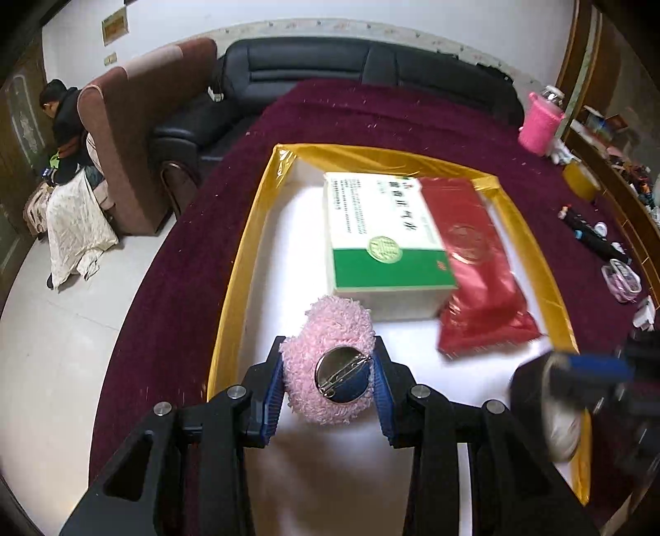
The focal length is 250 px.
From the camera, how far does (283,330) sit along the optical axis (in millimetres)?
151

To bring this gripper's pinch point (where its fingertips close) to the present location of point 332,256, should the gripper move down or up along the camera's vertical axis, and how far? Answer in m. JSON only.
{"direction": "up", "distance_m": 0.046}

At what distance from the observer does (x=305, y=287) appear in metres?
0.167

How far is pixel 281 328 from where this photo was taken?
0.496 ft

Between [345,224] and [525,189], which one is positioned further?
[525,189]

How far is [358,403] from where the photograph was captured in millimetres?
98

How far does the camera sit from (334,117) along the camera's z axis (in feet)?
1.102

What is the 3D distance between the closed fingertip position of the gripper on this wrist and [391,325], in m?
0.048

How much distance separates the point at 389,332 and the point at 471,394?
71 mm

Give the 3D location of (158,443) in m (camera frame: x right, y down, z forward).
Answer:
(-0.048, 0.047, 0.048)

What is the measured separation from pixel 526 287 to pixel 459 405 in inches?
6.37

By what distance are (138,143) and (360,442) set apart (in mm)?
1295

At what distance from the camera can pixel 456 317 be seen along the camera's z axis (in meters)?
0.147

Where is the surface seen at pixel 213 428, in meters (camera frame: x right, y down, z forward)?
(-0.033, 0.043, 0.058)

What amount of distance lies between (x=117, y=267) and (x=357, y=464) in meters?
1.507

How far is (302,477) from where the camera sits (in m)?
0.105

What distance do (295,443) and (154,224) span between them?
139.4cm

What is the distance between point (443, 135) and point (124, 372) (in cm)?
50.2

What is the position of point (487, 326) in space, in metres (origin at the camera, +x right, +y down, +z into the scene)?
(0.106, 0.032, 0.142)

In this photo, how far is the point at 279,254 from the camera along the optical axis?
0.180 meters

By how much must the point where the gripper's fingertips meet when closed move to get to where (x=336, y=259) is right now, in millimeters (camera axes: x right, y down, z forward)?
(4, -44, 2)

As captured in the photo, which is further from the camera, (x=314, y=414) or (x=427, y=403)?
(x=314, y=414)

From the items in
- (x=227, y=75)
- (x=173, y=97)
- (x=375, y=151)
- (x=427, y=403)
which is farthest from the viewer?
(x=227, y=75)

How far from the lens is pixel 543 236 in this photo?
23.2 cm

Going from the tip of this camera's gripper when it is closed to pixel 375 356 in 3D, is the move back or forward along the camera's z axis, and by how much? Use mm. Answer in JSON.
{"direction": "back", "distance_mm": 26}

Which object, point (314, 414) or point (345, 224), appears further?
point (345, 224)

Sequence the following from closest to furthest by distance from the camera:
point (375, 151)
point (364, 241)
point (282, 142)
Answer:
point (364, 241) → point (375, 151) → point (282, 142)
